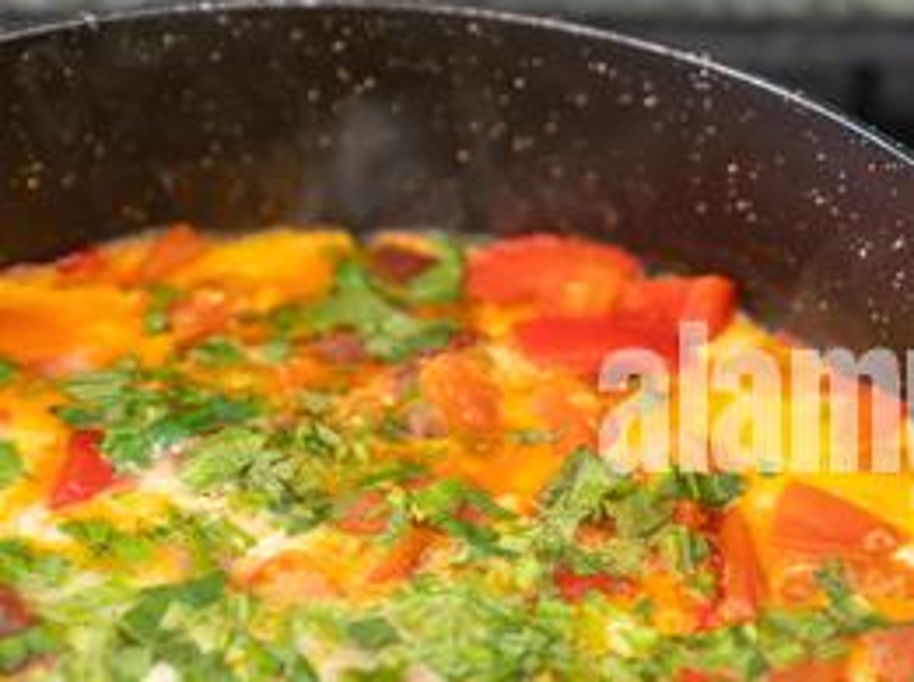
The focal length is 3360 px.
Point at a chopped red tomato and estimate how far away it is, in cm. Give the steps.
Location: (551, 274)
Edges: (467, 271), (639, 274)
Apparent size = √((639 − 467)² + (274 − 271)²) = 172 px
Actual size ≈ 3.3 cm
Depth = focal length × actual size / apparent size = 3360 × 3.3 / 172 = 64.5 cm
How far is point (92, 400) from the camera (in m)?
0.600
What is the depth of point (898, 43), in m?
0.680
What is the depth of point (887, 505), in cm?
59.9
